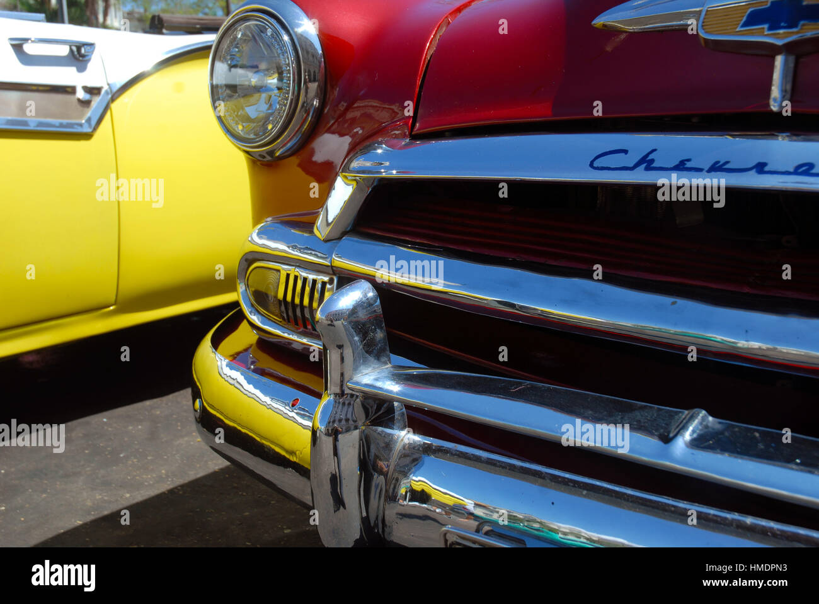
depth reading for the headlight lens at pixel <253, 80>:
1.48 m
depth reading for the spot at <731, 230>:
1.32 m
depth reading for the spot at <797, 294>:
1.16 m
depth reading for the spot at <73, 412>:
2.17 m
depth reading for the spot at <51, 445>:
2.03 m
